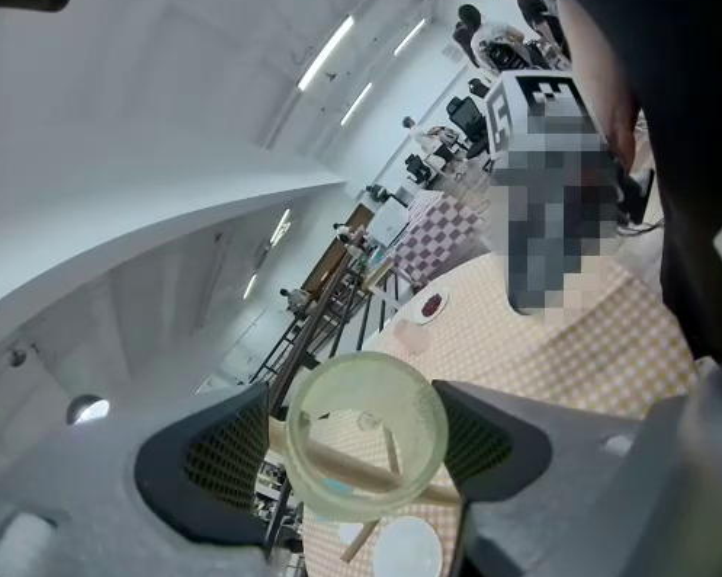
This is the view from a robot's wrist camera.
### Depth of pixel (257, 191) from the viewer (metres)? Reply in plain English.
Its depth is about 2.19 m.

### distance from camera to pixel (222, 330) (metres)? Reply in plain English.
Roughly 5.78 m from the viewpoint.

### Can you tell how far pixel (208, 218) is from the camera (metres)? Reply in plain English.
Roughly 1.56 m from the viewpoint.

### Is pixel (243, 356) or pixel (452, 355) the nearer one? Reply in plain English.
Pixel (452, 355), by the look of it.

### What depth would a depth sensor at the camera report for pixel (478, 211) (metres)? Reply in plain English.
Around 2.63 m.

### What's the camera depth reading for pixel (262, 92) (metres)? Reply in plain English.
Approximately 2.56 m.

